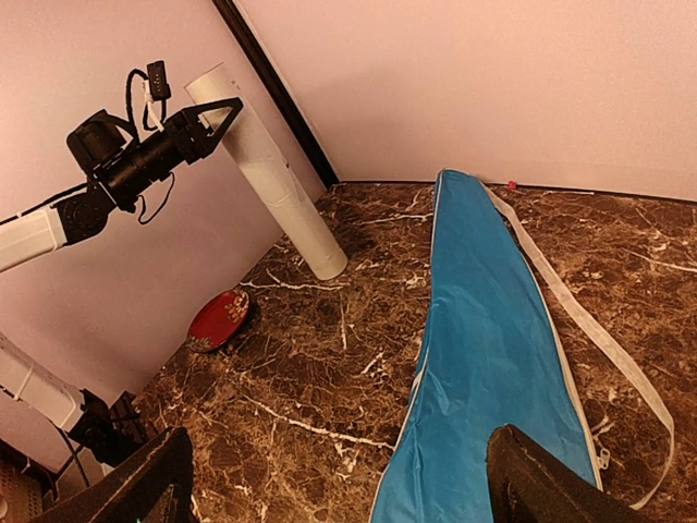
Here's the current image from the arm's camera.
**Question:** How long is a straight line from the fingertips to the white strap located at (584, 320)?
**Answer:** approximately 386 mm

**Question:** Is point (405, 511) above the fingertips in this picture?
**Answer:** no

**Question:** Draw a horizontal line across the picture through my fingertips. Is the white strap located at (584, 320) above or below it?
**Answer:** above

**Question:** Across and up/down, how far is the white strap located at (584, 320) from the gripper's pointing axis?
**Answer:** right 279 mm, down 127 mm

